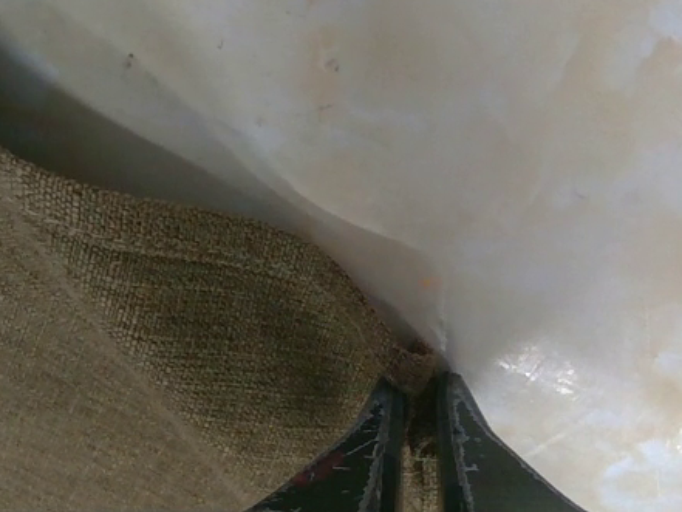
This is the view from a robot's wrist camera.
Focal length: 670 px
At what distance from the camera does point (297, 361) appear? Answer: 0.150 m
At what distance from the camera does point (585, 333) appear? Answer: 0.131 m
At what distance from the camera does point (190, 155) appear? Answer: 0.134 m
